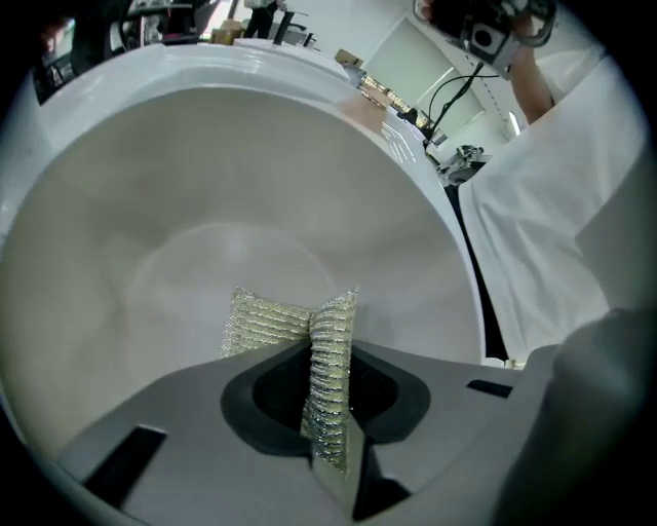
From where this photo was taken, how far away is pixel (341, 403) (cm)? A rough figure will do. 8
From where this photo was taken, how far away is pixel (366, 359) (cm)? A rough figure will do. 7
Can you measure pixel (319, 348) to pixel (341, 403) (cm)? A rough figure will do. 4
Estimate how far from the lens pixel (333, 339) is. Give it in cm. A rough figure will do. 9
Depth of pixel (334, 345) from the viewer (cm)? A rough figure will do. 8
